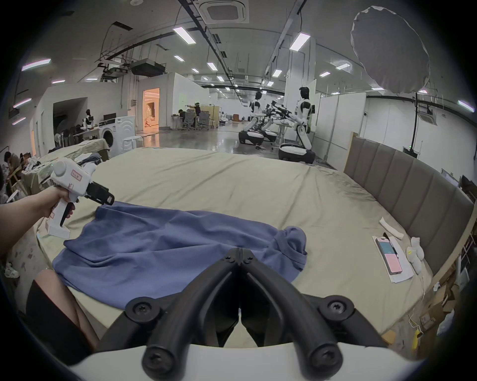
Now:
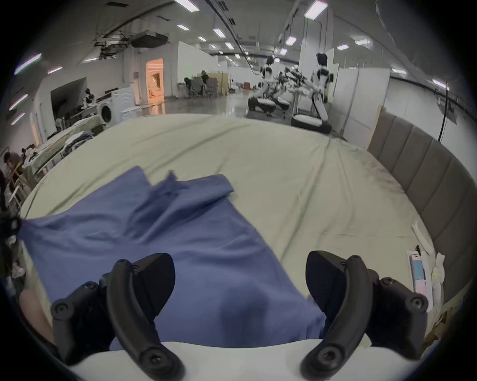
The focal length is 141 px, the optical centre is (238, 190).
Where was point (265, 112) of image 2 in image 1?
[255, 145]
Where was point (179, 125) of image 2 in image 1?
[190, 159]
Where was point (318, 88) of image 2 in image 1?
[301, 120]
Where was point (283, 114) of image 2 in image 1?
[270, 146]
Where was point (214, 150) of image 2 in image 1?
[225, 181]
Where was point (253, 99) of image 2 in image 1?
[243, 132]
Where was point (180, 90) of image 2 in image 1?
[174, 122]
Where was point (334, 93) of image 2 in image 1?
[317, 121]
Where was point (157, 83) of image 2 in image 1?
[152, 112]
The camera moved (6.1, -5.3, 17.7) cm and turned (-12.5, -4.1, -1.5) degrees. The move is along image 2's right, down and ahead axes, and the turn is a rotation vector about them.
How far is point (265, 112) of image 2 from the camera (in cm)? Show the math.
Same point in image 1: (255, 145)
Lens distortion: too large to triangulate
Depth by eye: about 323.2 cm
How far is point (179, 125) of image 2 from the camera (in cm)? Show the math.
Same point in image 1: (190, 159)
Lens distortion: too large to triangulate
Depth by eye: about 63.1 cm
